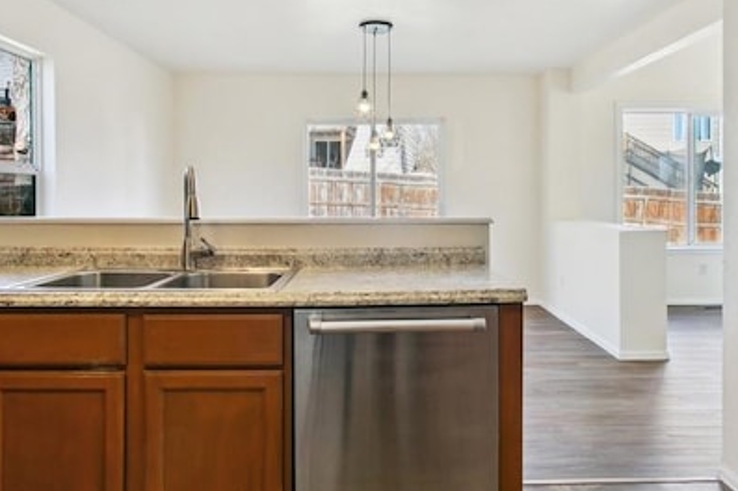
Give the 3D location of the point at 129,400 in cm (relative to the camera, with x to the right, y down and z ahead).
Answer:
(-71, 46, 194)

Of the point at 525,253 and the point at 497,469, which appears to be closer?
the point at 497,469

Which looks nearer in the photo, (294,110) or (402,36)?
(402,36)

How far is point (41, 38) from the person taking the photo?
415 centimetres

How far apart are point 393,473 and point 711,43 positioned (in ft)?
20.8

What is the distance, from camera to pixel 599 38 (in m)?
5.10

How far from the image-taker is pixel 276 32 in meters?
5.06

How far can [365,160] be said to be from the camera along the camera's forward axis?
698 cm

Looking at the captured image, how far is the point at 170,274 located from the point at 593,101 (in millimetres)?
5432

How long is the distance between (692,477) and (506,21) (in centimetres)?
332

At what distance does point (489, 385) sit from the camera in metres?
1.92

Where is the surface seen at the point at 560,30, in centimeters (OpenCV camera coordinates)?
(153, -172, 487)

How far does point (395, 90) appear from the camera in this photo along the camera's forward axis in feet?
22.3

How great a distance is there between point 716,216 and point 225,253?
615 centimetres

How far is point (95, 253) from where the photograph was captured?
2.57 m

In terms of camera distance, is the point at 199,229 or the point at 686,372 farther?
the point at 686,372

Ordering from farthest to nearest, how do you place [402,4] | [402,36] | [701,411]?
[402,36]
[402,4]
[701,411]

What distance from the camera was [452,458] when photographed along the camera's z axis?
194 centimetres

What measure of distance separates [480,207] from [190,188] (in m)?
4.76

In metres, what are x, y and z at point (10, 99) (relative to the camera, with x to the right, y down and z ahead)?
(-2.23, -0.91, 3.97)

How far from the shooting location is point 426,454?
1.94m

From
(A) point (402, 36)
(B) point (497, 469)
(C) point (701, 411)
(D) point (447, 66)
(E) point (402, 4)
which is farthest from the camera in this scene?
(D) point (447, 66)

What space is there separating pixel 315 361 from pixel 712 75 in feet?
21.2
